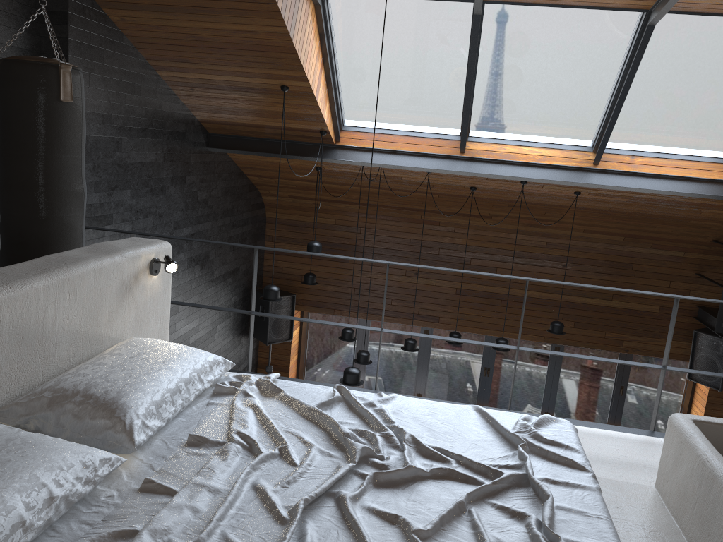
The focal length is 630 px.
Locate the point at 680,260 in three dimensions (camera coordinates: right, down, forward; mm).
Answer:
(4193, -117, 8218)

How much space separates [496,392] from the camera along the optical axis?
31.0 ft

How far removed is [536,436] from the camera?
237 centimetres

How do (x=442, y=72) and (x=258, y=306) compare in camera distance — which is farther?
(x=258, y=306)

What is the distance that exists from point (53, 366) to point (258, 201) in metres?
6.44

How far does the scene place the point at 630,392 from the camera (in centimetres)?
912

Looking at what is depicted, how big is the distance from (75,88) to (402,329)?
6813mm

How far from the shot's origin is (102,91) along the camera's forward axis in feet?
15.4

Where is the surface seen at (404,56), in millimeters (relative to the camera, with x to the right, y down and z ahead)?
(395, -1943, 5692)

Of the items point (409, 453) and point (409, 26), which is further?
point (409, 26)

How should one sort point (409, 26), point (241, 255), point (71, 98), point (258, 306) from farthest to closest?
point (258, 306), point (241, 255), point (409, 26), point (71, 98)

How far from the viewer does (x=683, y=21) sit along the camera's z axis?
4915 millimetres

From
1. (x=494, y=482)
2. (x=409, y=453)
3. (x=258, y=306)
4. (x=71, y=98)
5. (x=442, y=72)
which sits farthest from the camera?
(x=258, y=306)

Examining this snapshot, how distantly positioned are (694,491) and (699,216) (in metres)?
5.39

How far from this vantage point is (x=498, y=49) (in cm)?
545

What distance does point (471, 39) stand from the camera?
5142 millimetres

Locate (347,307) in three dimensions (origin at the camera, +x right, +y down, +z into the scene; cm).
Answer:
(-21, 55, 911)

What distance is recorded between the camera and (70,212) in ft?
11.2

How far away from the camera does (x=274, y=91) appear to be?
217 inches

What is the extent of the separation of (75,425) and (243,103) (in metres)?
4.38

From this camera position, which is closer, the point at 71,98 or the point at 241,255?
the point at 71,98

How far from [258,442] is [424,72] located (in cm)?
453

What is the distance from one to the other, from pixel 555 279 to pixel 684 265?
164 centimetres
